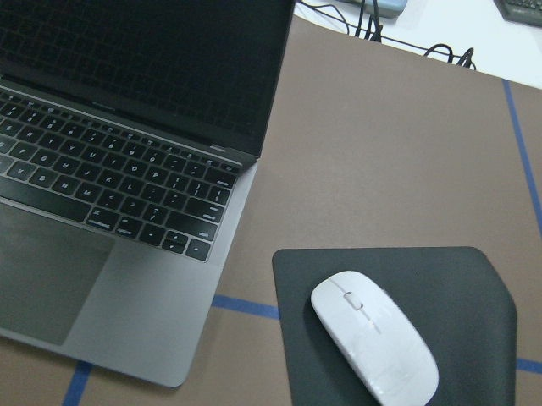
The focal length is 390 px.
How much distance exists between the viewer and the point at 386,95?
17.38 inches

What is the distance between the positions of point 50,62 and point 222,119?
162mm

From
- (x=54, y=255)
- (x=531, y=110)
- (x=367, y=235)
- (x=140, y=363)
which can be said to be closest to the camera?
(x=140, y=363)

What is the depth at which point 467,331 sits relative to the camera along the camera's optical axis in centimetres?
32.1

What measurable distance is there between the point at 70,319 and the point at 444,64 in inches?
18.98

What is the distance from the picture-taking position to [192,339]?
28.0 centimetres

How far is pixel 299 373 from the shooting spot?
0.285 meters

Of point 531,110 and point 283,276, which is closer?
point 283,276

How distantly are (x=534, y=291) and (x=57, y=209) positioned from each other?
0.414 metres

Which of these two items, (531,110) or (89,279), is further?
(531,110)

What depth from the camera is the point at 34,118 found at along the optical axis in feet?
1.137

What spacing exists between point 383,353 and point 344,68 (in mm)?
310

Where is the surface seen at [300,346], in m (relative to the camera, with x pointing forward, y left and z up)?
(0.294, -0.022, -0.106)

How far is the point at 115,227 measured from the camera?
30.9 cm

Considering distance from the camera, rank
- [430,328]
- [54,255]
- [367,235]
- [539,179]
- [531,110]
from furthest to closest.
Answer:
[531,110] > [539,179] > [367,235] > [430,328] > [54,255]

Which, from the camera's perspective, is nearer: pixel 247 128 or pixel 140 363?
pixel 140 363

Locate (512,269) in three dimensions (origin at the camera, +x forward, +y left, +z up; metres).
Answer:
(0.359, -0.221, -0.059)

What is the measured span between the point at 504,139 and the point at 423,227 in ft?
0.559

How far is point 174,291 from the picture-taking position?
293 millimetres

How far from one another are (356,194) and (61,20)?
11.44 inches

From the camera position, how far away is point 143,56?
322mm

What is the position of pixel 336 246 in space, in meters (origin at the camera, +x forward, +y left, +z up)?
(0.339, -0.057, -0.036)

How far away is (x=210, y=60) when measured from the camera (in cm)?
30.7
